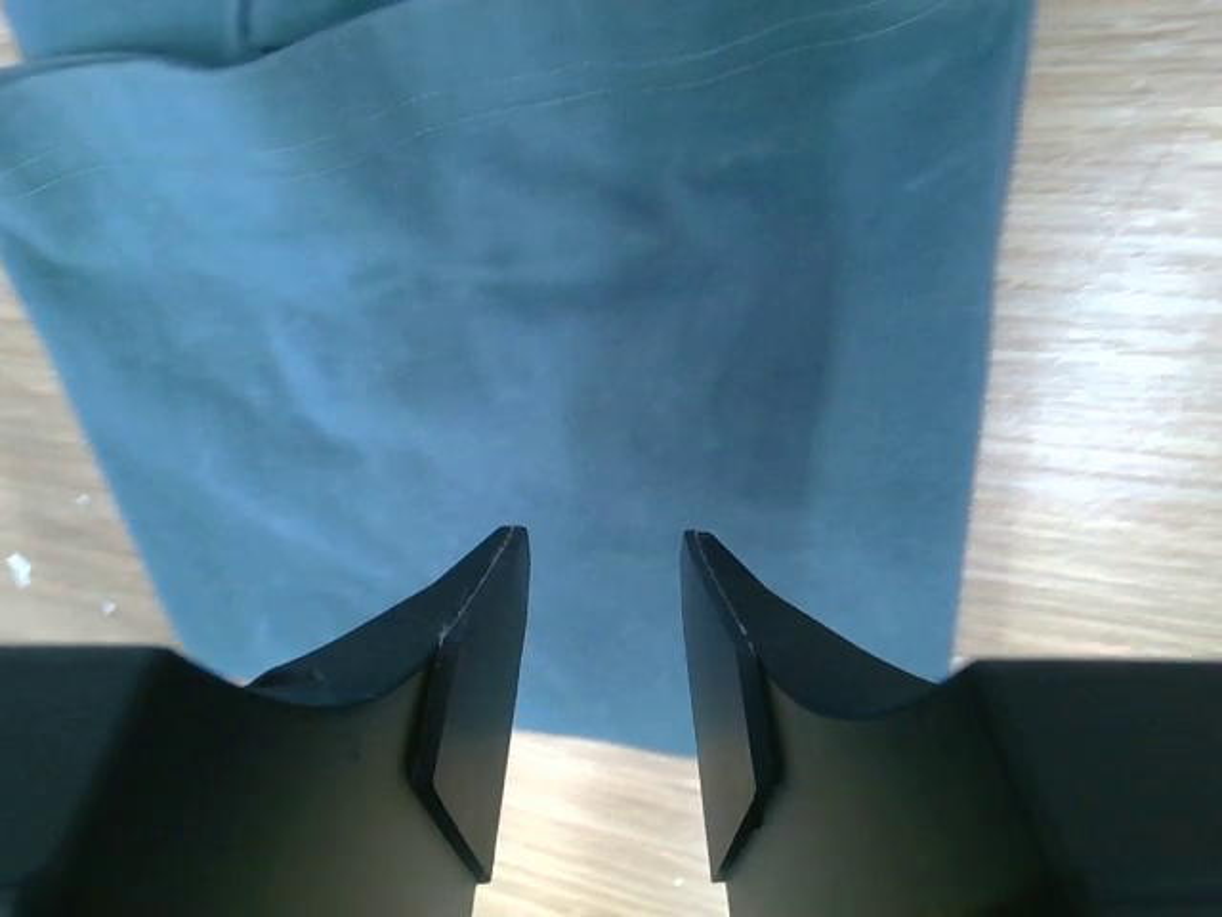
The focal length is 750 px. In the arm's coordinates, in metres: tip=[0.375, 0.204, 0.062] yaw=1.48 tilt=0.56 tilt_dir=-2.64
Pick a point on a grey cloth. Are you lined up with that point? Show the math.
Grey cloth: pixel (621, 276)
Spot straight below the gripper: (651, 475)
Offset right in the picture ~ -0.006 m
Offset up in the picture ~ 0.048 m
Picture right, in the arm's axes = (cos(yaw), sin(yaw)) = (cos(1.48), sin(1.48)) = (0.091, 0.996)
Picture up, in the arm's axes = (-sin(yaw), cos(yaw)) = (-0.996, 0.091)
Move = offset right * picture right + offset up * picture up = -0.006 * (0.091, 0.996) + 0.048 * (-0.996, 0.091) = (-0.048, -0.002) m
Target = tip + move = (0.375, 0.204) + (-0.048, -0.002) = (0.327, 0.202) m
Distance to move = sqrt((-0.048)**2 + (-0.002)**2) = 0.048 m
Lined up (within 0.02 m)? 0.048 >= 0.02, so no
